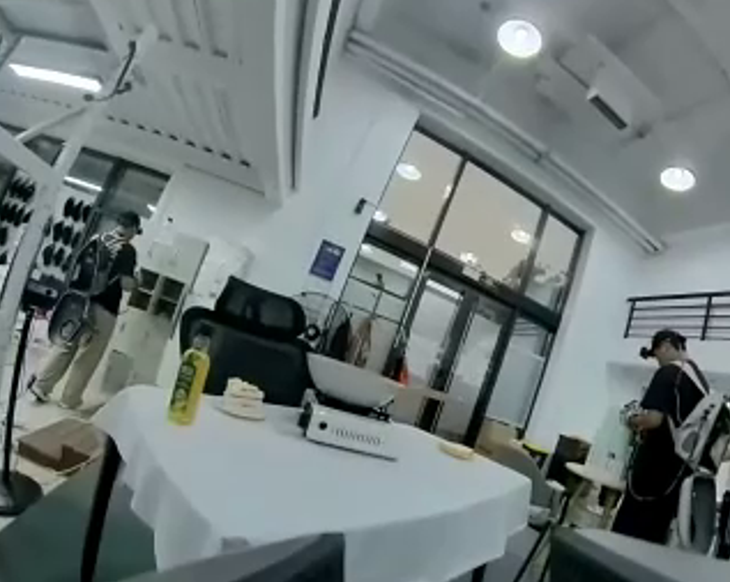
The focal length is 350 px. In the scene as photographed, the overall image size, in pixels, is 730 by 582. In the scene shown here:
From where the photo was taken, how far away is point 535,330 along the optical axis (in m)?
5.231

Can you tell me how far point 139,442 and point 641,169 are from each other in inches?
258.56

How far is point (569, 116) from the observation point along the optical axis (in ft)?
14.509

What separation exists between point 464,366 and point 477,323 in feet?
2.297

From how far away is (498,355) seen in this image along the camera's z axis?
16.372 ft

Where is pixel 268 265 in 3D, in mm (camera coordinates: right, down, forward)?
(-1114, -304, 4171)

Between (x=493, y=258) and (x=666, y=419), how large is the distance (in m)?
4.116

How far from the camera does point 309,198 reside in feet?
14.463

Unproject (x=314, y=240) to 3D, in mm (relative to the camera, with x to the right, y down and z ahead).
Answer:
(-606, -607, 4333)

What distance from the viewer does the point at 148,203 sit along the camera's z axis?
4.174m

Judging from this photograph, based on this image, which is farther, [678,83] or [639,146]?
[639,146]

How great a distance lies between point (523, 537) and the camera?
207.7 centimetres

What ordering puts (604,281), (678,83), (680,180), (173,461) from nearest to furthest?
(173,461), (678,83), (680,180), (604,281)

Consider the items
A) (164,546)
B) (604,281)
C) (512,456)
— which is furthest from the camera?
(604,281)

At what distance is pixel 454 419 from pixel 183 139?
5066mm

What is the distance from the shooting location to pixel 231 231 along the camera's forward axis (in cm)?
416.2

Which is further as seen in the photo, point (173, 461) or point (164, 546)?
point (173, 461)

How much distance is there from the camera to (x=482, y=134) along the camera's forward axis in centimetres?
498.9

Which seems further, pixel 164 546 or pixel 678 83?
pixel 678 83

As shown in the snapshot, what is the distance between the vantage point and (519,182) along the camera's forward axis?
5386 mm

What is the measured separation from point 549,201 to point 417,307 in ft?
9.757

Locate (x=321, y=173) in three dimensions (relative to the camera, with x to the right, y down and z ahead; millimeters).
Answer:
(-564, -1462, 4485)

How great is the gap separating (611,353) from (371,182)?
482.8 centimetres
